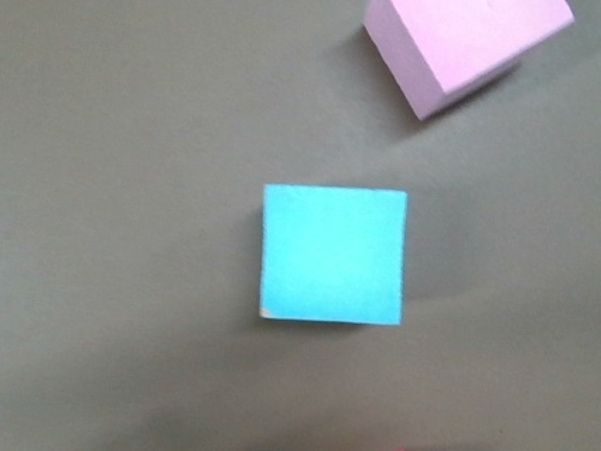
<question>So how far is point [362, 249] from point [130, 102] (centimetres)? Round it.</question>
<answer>15</answer>
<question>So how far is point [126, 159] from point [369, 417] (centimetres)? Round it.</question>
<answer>19</answer>
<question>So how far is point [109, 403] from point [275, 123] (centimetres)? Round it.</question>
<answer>18</answer>
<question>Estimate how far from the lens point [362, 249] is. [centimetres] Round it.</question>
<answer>23</answer>
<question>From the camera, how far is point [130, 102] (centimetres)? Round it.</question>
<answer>30</answer>
